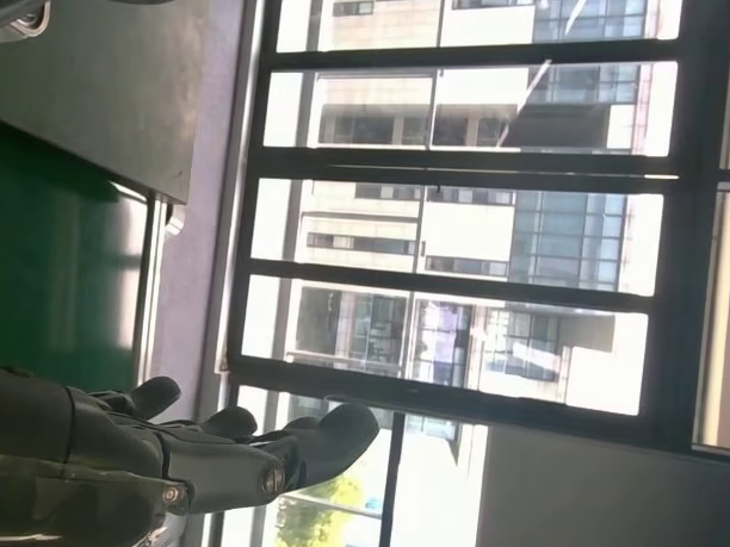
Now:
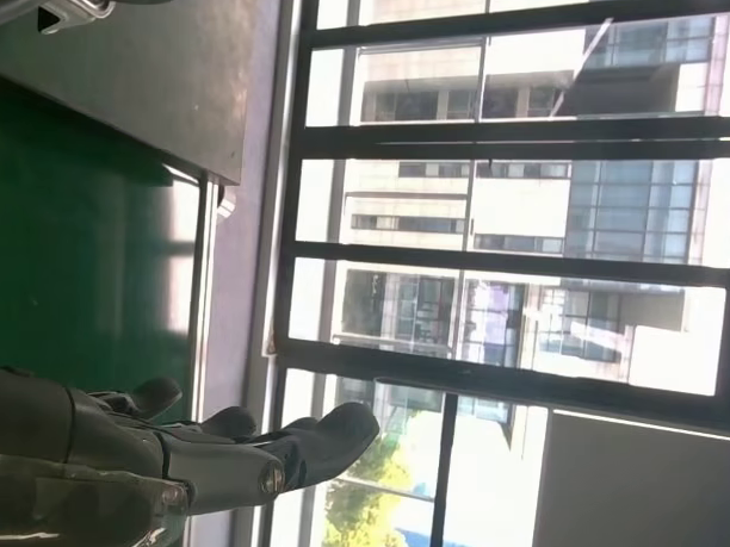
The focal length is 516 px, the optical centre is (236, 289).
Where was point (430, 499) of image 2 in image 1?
[377, 516]
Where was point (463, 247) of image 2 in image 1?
[413, 268]
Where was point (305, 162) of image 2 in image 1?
[262, 181]
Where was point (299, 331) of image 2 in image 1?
[253, 348]
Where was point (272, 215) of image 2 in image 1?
[228, 231]
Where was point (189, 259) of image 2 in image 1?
[135, 276]
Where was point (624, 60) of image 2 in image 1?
[562, 97]
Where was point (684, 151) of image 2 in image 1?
[614, 186]
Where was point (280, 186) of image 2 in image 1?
[237, 203]
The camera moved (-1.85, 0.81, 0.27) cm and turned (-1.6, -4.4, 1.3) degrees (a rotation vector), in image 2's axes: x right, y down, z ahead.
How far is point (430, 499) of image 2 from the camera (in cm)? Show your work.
Same point in image 1: (377, 516)
Lens distortion: small
With the camera's turn undone = (377, 516) rotated by (1.6, 4.4, -1.3) degrees = (424, 501)
Parallax in x = 424 - 430 = -6 px, too small to triangulate
Depth by eye ≈ 240.2 cm
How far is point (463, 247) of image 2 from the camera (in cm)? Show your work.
Same point in image 1: (413, 268)
Lens distortion: small
With the camera's turn undone = (413, 268) rotated by (1.6, 4.4, -1.3) degrees = (458, 248)
Parallax in x = 458 - 463 = -5 px, too small to triangulate
Depth by eye ≈ 241.0 cm
